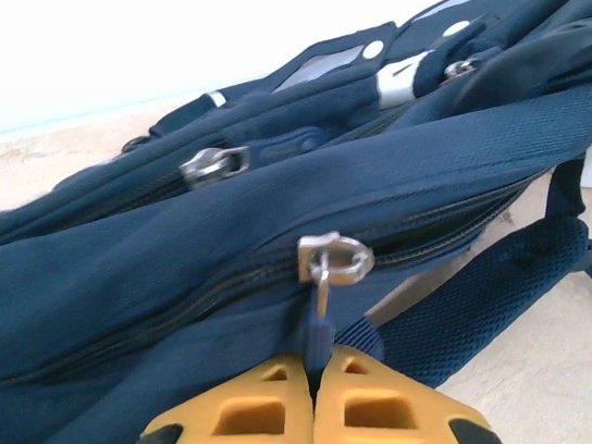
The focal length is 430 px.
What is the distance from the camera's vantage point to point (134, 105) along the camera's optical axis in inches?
18.72

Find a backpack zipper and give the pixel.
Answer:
[334,259]

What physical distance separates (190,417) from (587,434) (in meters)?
0.29

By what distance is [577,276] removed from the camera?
0.33m

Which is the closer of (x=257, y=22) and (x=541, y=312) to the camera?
(x=541, y=312)

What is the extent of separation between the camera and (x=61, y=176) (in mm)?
385

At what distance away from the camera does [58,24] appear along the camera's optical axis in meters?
0.41

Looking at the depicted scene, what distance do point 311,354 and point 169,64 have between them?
465 millimetres

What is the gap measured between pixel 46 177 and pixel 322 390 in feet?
1.28

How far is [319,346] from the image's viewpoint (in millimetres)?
83

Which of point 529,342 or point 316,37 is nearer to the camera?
point 529,342

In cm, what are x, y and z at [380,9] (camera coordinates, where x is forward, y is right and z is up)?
(54.0, 10.9, 27.3)

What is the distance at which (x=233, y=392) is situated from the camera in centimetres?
7.4

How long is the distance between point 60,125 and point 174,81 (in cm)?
13.1

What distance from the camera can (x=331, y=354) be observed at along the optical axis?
0.09 m

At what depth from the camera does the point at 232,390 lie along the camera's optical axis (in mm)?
75

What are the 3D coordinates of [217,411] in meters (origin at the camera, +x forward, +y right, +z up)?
(0.068, -0.013, -0.030)
